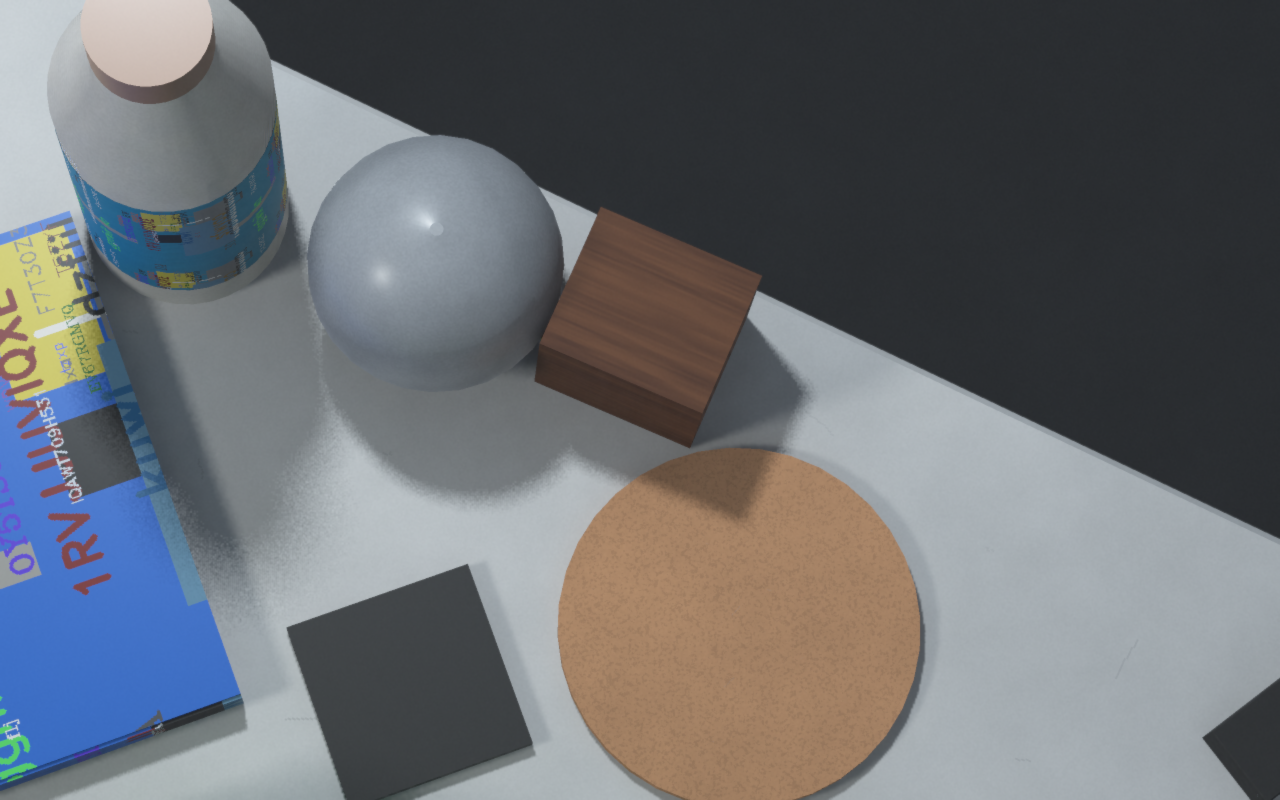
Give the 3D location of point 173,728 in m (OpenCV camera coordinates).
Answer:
(-0.121, 0.085, 0.925)

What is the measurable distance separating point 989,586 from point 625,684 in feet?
0.332

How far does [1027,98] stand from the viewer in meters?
1.728

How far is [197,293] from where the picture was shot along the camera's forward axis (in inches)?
37.08

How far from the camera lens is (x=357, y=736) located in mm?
924

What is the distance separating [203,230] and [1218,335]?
2.974ft

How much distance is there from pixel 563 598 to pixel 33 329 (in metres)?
0.156

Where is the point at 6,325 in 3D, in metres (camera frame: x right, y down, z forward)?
(-0.167, -0.020, 0.936)

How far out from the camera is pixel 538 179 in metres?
1.703

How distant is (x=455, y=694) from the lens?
92.8cm

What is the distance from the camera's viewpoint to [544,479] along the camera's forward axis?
3.106 ft

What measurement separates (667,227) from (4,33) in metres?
0.759

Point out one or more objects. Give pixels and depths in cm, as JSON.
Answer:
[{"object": "coaster", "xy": [738, 627], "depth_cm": 93.7}, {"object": "ball", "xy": [435, 263], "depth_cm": 89.0}]

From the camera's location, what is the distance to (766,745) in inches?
36.63

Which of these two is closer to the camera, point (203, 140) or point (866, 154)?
point (203, 140)

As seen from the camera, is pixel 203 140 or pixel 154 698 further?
pixel 154 698

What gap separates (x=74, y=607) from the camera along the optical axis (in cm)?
92.0
